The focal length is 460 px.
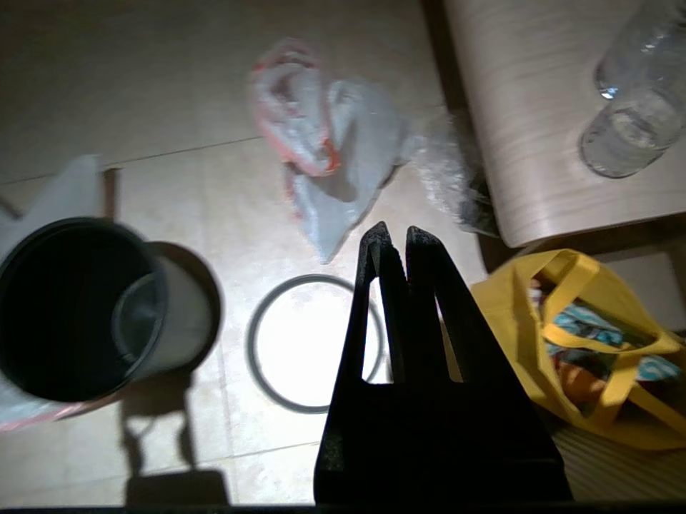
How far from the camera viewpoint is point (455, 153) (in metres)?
0.88

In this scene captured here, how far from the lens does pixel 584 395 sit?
64.5cm

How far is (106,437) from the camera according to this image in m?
0.86

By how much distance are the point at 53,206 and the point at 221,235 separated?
0.30 meters

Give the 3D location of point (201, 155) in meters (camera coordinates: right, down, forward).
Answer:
(-0.289, -0.209, 0.958)

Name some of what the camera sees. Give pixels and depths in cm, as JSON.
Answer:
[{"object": "full trash bag", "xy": [330, 150], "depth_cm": 60.8}]

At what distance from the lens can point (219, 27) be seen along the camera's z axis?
103.3 centimetres

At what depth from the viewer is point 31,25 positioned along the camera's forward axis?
3.539 ft

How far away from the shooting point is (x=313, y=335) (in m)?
0.87

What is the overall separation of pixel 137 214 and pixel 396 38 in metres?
0.66

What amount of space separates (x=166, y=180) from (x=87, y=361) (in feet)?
1.24

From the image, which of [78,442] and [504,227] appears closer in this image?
[504,227]

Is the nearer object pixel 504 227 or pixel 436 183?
pixel 504 227

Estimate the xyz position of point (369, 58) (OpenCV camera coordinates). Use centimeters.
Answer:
(5.6, -42.5, 98.0)

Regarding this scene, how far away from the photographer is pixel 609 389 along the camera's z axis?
0.50m

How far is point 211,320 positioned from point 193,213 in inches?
8.75

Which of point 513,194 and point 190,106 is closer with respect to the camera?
point 513,194

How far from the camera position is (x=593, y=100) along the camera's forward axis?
493 mm
